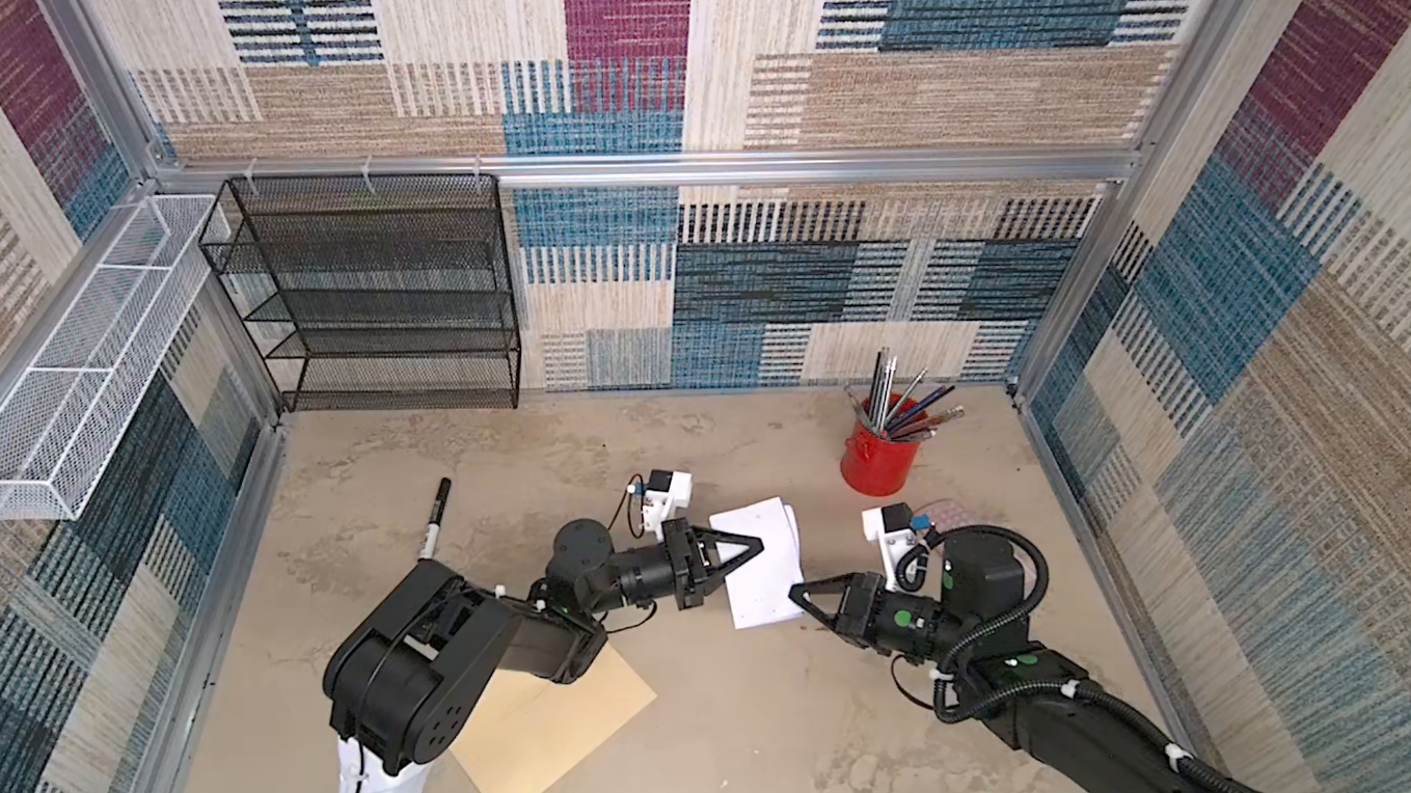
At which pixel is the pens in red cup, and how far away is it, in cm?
(898, 412), 106.8 cm
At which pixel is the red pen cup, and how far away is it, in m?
(874, 462), 1.066 m
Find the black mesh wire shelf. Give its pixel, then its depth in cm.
(351, 283), 110.9 cm
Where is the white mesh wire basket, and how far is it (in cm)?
(47, 445), 71.5 cm
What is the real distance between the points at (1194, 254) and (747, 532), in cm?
60.5
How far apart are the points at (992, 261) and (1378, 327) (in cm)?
47.1
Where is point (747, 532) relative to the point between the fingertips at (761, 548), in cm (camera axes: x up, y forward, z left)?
1.6, 0.5, 1.5
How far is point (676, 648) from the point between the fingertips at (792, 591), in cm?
18.8
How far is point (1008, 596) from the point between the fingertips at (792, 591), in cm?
22.7
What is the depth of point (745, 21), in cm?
83.9
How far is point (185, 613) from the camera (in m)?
1.032
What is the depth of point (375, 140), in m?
0.934
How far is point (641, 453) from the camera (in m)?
1.158
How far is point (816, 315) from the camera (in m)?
1.167
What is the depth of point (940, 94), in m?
0.911
